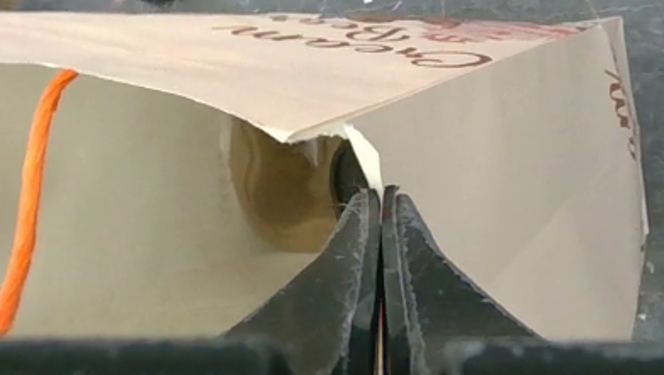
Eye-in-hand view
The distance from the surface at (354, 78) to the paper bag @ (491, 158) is 44 mm.
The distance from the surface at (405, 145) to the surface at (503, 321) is 75 mm.
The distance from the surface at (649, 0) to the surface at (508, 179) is 248 mm.
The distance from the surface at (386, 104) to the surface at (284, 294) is 66 mm.
